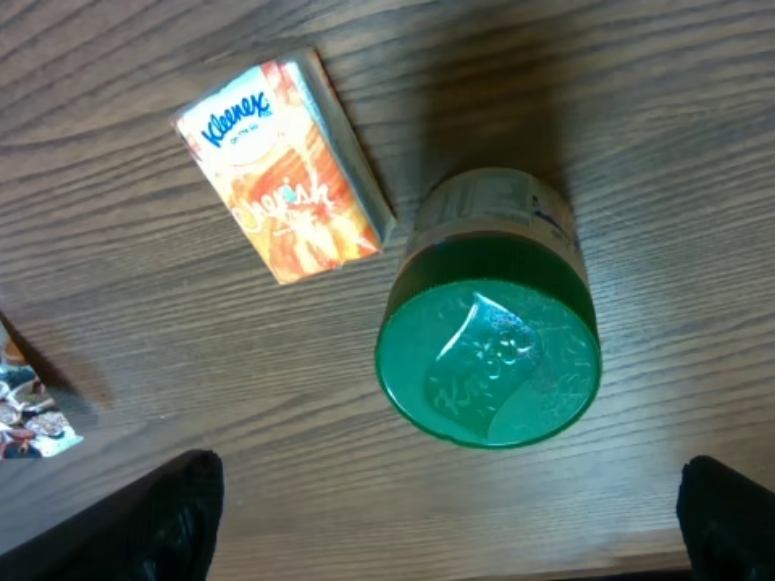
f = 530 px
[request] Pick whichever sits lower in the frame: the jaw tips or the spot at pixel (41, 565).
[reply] the spot at pixel (41, 565)
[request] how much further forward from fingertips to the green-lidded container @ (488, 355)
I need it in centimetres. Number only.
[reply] 5.5
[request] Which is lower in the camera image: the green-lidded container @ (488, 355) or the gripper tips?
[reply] the gripper tips
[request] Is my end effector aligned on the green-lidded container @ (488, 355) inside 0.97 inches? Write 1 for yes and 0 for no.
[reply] 1
